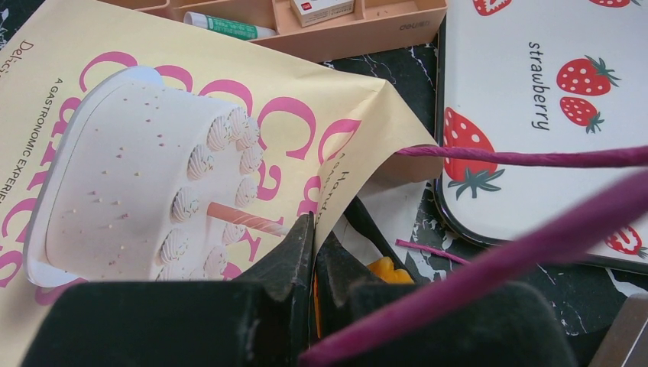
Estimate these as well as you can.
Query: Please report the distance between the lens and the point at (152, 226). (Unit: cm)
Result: 12.1cm
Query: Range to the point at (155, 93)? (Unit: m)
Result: 0.136m
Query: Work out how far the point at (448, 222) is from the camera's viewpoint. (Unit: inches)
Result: 10.1in
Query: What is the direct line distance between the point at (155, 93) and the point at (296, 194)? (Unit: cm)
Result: 7.4cm
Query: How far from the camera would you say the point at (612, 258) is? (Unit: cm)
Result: 25.4cm
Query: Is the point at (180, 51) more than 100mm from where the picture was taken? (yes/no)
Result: Yes
